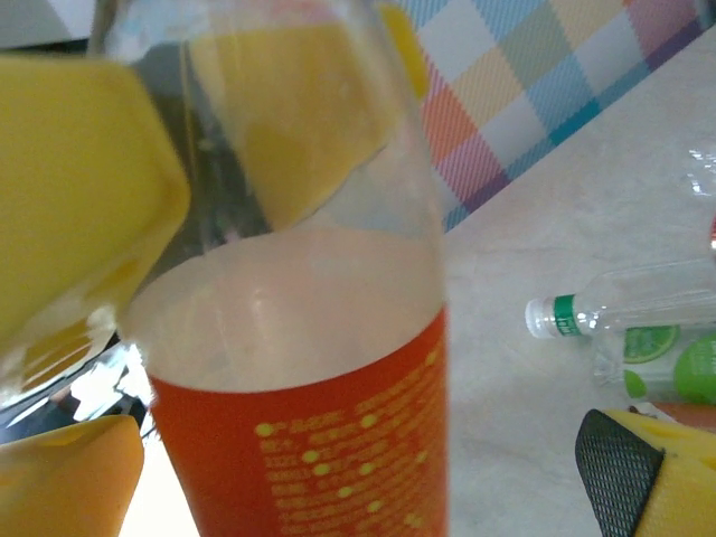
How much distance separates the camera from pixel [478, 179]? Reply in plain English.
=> Along the camera's viewing axis, pixel [478, 179] is 73 centimeters out.
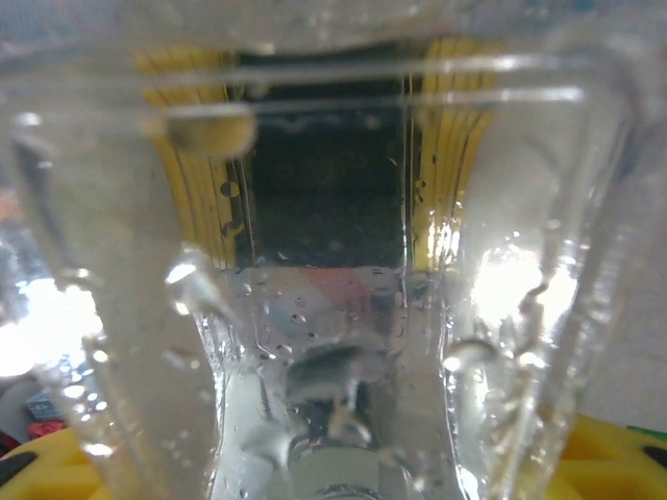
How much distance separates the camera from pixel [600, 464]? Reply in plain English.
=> Along the camera's viewing axis, pixel [600, 464] is 6 centimeters out.
